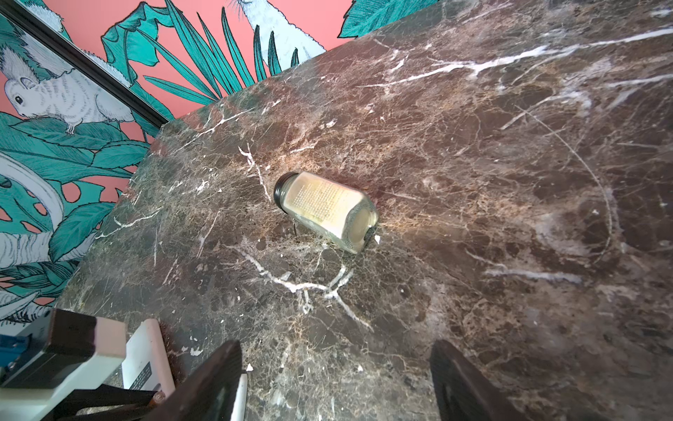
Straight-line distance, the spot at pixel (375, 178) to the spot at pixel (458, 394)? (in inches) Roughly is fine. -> 8 inches.
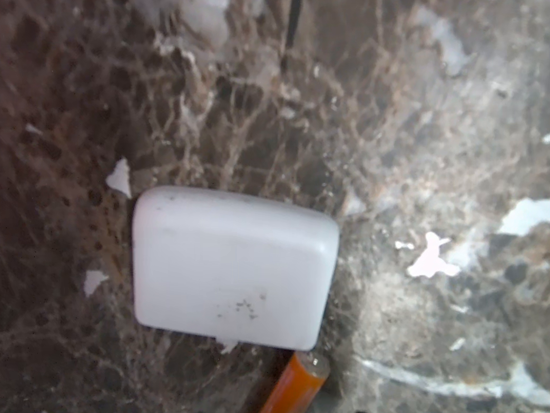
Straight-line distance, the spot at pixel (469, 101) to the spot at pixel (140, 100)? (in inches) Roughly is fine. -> 3 inches.
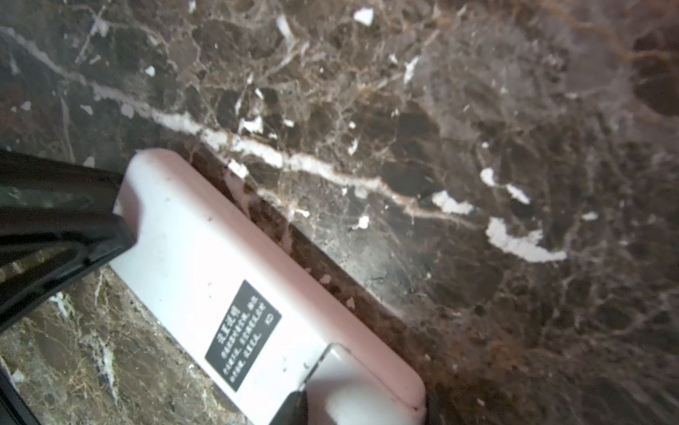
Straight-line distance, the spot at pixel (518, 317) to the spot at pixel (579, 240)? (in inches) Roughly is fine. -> 1 inch.
